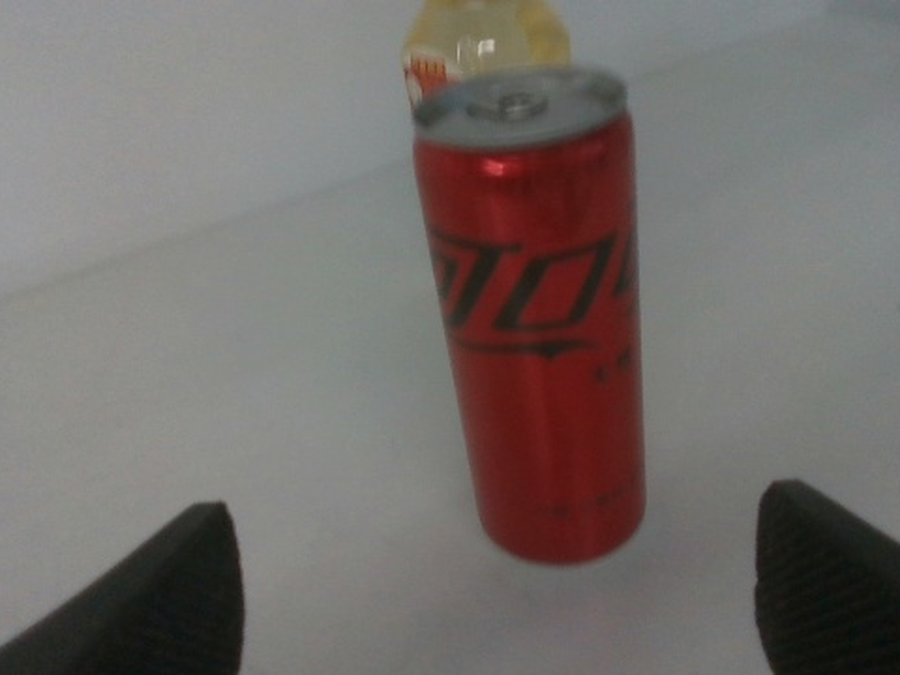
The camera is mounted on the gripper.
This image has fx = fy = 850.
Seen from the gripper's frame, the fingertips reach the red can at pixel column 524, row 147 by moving 1 cm right, 4 cm up and 9 cm forward.
